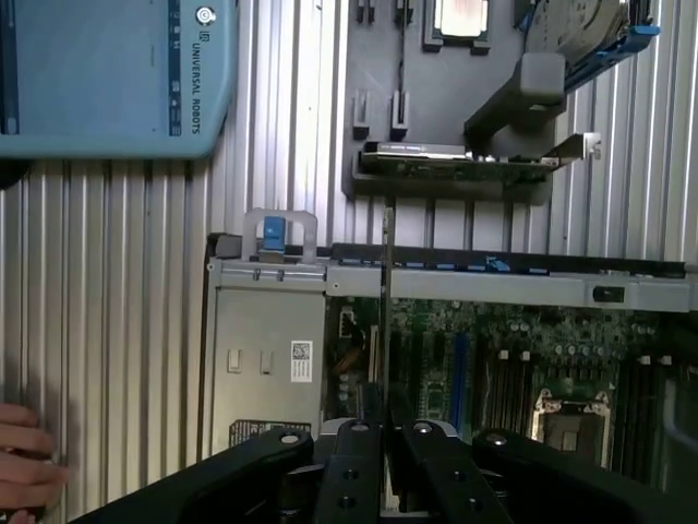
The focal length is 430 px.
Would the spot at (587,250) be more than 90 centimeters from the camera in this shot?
No
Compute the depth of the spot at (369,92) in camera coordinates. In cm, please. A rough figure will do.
That's 41 centimeters.
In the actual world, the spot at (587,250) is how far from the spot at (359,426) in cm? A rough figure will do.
Around 40 centimeters, point to point.
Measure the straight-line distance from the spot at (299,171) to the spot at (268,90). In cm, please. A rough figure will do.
Straight line: 9 centimeters.
